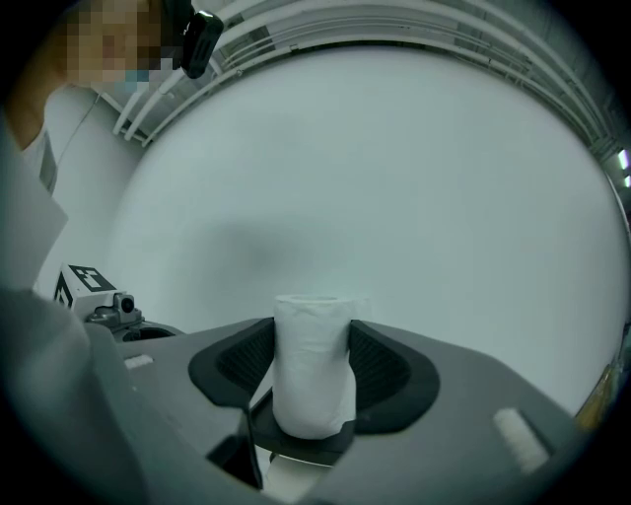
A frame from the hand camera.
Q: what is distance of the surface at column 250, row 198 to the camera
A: 22.2 centimetres
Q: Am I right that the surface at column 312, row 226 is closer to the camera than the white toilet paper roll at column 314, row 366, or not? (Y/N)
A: N
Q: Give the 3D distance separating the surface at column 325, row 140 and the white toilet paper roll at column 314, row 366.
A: 29.3 centimetres
